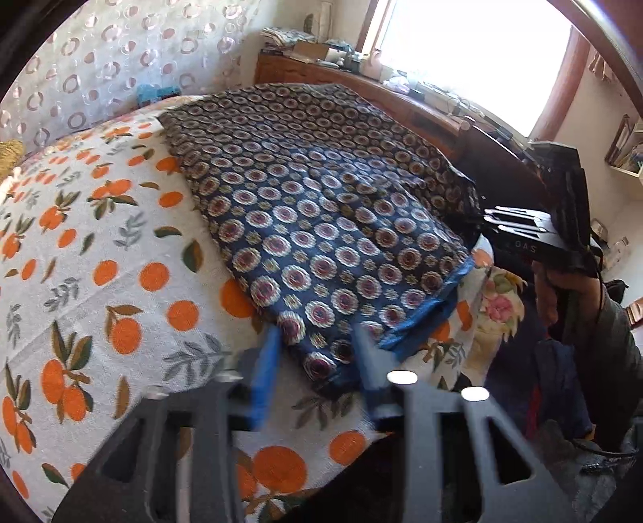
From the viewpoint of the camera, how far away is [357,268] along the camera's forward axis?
0.493ft

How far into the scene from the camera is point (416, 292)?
150mm

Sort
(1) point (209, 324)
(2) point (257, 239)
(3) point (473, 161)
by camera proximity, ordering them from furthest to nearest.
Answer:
(3) point (473, 161)
(2) point (257, 239)
(1) point (209, 324)

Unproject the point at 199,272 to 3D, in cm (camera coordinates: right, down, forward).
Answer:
(-6.8, 0.1, 13.6)

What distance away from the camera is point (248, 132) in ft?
0.727

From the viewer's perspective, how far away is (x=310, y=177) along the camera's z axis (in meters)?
0.197

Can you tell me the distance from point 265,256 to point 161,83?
79.11 inches

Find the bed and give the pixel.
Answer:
[100,250]

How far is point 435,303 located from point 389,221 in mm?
69

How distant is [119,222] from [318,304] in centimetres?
15.7

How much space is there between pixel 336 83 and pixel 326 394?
1.614m

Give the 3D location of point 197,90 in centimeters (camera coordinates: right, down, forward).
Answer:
(-90.2, -138.6, 138.4)

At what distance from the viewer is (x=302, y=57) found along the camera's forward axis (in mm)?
1251

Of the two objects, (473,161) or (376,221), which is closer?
(376,221)

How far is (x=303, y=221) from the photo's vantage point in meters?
0.163

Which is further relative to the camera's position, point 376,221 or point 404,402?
point 376,221

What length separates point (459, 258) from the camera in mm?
166

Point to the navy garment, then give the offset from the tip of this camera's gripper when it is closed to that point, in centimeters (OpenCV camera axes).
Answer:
(321, 225), offset (0.5, -6.5, 3.5)

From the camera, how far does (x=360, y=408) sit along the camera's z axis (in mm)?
114
